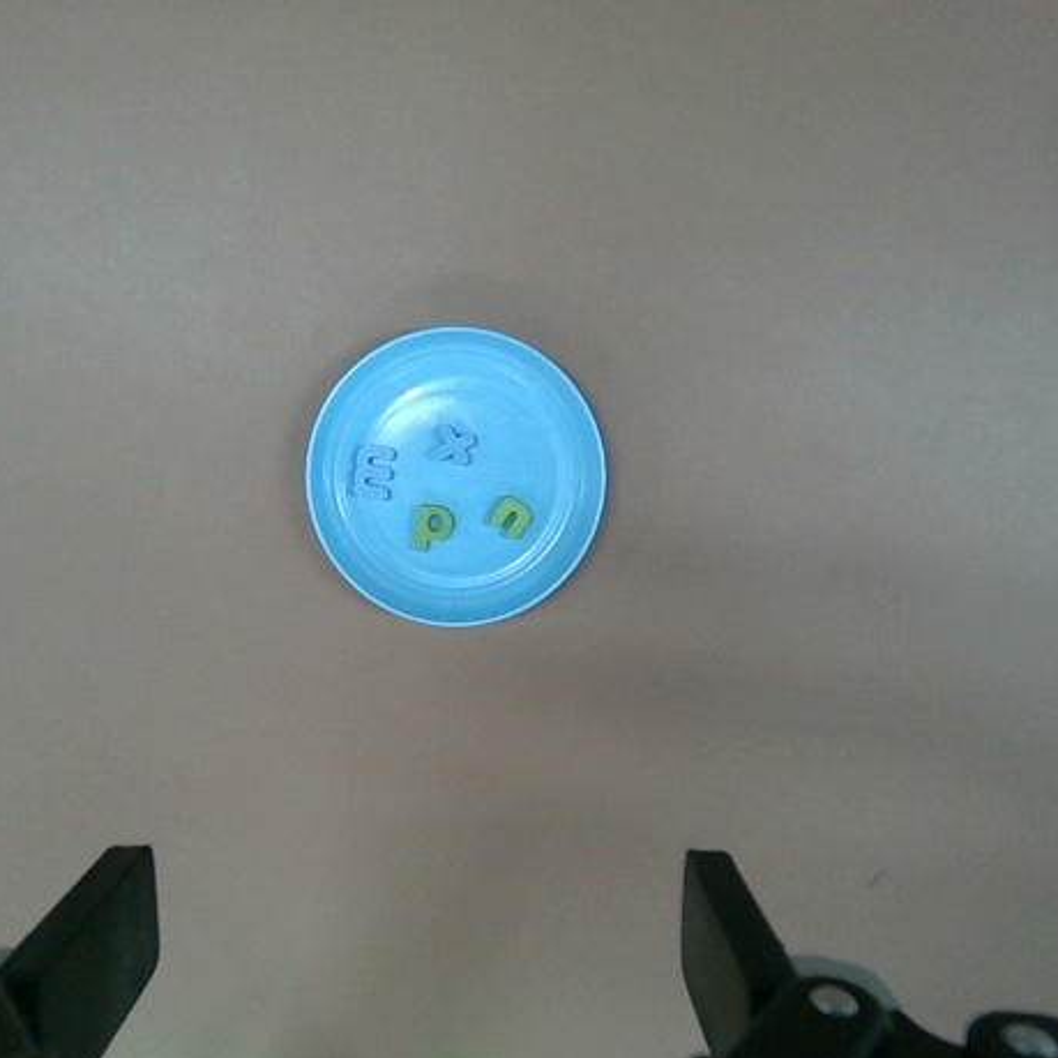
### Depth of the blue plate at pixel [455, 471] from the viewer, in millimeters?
approx. 616 mm

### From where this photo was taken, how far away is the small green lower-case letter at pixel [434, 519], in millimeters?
approx. 618 mm

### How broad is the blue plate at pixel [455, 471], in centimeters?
approx. 19.9 cm

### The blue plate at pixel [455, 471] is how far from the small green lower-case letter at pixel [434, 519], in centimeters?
approx. 3.6 cm

